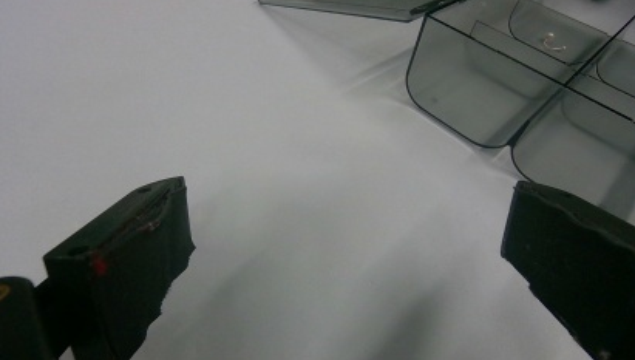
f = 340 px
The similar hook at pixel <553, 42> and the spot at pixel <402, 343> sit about 242 mm from each other.
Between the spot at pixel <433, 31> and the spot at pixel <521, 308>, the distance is 116 mm.
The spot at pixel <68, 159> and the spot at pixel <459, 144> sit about 173 mm from each other.
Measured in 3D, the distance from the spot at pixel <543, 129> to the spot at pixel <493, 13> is 127 mm.
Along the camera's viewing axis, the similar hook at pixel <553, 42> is 236 mm out.
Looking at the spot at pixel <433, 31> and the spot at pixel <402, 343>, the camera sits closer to the spot at pixel <402, 343>.
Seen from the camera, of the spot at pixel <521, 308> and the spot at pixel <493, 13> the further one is the spot at pixel <493, 13>.
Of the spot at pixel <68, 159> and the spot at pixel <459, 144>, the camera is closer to the spot at pixel <68, 159>.
